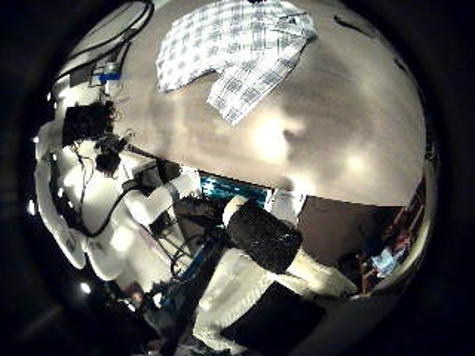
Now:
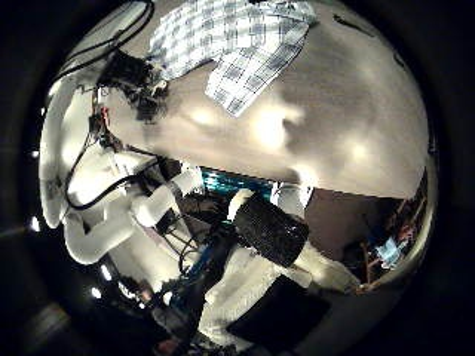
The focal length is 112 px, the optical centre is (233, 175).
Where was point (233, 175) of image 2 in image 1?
[230, 181]
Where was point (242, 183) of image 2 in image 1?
[238, 189]
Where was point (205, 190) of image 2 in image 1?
[202, 195]
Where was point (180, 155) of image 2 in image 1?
[179, 158]
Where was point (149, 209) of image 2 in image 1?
[146, 208]
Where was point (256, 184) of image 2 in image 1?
[251, 191]
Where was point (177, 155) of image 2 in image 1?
[176, 157]
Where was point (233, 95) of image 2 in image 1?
[232, 105]
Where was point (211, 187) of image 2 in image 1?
[208, 192]
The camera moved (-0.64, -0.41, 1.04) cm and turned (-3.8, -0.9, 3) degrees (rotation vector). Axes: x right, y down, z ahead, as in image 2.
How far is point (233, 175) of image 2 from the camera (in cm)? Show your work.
Match in image 1: (230, 181)
Lens distortion: small
With the camera's turn undone = (230, 181) rotated by (3.8, 0.9, -3) degrees = (232, 174)
Shift in x = 232 − 233 = -1 px, too small to triangulate
Depth by eye ≈ 45.7 cm
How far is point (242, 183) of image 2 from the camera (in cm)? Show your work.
Match in image 1: (238, 189)
Lens distortion: small
With the camera's turn undone = (238, 189) rotated by (3.8, 0.9, -3) degrees = (240, 181)
Shift in x = 240 − 242 = -2 px, too small to triangulate
Depth by eye ≈ 45.4 cm
